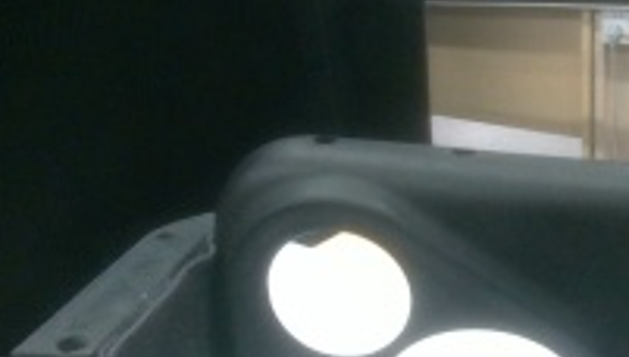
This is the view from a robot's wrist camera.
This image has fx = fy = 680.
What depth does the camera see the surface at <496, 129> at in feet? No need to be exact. 6ft
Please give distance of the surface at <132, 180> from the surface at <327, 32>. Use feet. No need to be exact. 2ft
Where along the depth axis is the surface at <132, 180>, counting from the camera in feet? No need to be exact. 4ft
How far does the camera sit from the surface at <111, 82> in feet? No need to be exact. 4ft
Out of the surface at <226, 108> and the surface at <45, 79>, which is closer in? the surface at <45, 79>
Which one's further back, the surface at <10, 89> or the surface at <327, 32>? the surface at <327, 32>
